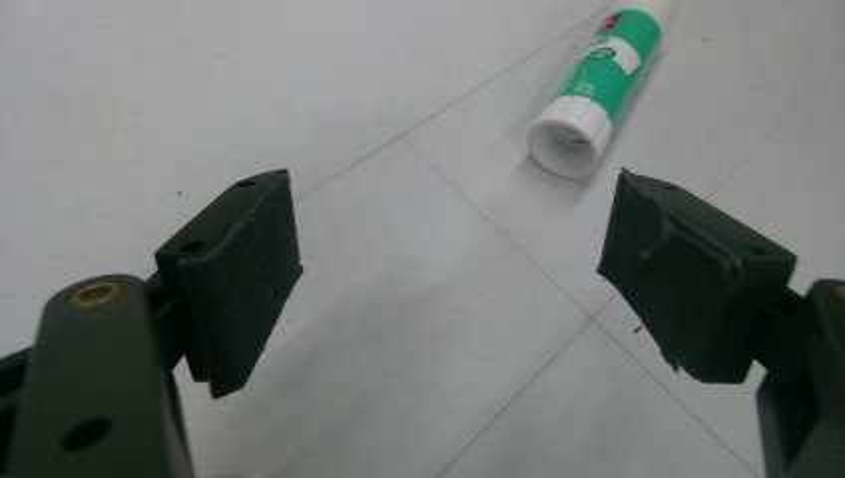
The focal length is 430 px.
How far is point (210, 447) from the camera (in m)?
0.112
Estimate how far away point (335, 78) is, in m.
0.176
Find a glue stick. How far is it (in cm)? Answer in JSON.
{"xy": [596, 84], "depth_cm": 14.6}
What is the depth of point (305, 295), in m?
0.133
